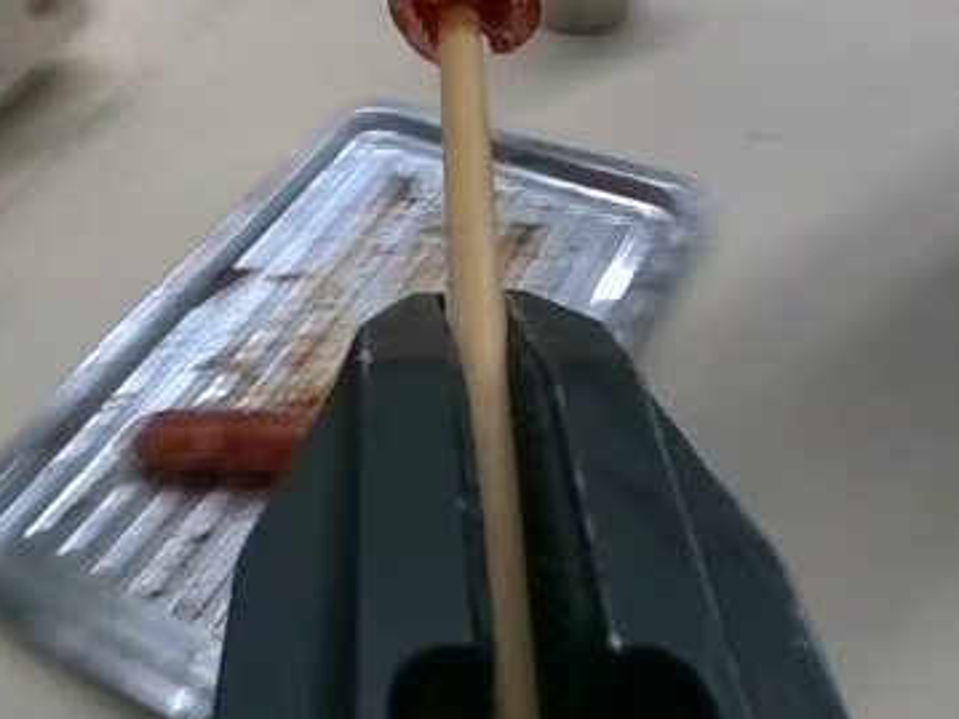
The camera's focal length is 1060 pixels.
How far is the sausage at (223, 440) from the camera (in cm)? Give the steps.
Actual size ≈ 1.8 cm
Edge pixels: (223, 410), (223, 477)
Size in the image = 477 - 410 = 67 px
Distance from the camera = focal length × actual size / size in the image = 1060 × 1.8 / 67 = 28.5 cm
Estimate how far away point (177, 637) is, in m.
0.25
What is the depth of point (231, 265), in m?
0.36
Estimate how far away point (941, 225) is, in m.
0.35
